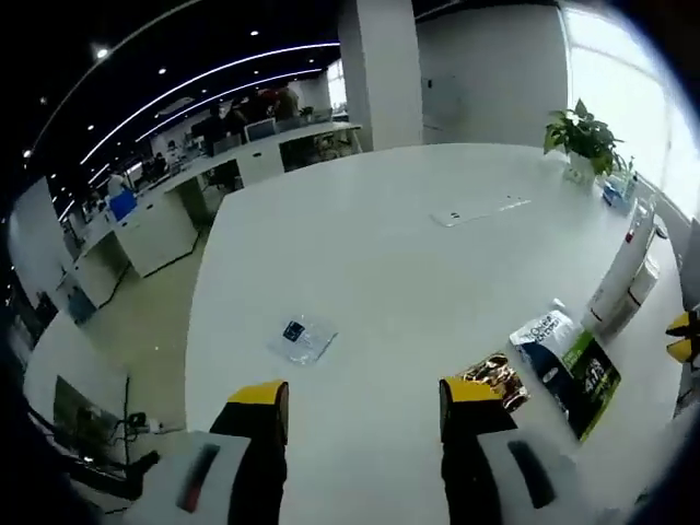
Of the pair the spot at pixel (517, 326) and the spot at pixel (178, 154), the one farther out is the spot at pixel (178, 154).
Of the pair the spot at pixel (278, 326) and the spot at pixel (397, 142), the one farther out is the spot at pixel (397, 142).
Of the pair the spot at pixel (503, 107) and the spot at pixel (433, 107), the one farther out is the spot at pixel (433, 107).
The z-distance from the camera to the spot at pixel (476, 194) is 0.47 metres.
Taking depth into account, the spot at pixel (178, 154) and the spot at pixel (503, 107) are 4.82 metres apart.
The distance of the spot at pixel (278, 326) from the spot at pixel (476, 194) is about 0.49 metres.
